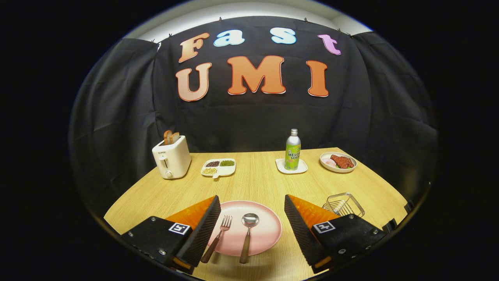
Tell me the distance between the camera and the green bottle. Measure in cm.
approximately 47.2 centimeters

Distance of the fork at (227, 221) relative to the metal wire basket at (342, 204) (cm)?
approximately 34.3 centimeters

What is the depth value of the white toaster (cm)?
approximately 43.3 centimeters

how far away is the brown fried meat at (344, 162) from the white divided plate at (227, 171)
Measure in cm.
approximately 53.0 centimeters

